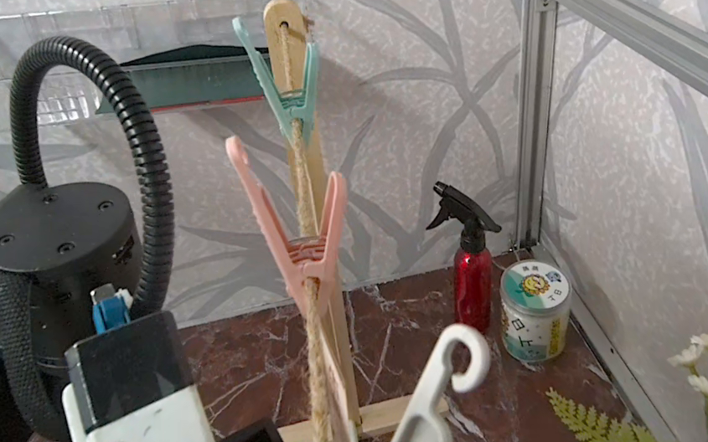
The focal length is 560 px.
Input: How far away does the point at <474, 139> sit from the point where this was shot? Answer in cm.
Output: Looks like 80.7 cm.
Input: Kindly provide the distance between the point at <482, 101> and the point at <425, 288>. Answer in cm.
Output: They're about 26.2 cm apart.
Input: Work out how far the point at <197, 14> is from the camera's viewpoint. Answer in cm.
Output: That's 65.2 cm.
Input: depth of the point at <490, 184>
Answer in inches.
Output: 33.7 in or so.
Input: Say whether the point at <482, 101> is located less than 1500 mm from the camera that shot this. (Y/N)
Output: Y
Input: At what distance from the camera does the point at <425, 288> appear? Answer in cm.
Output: The camera is 81.9 cm from the point at <425, 288>.
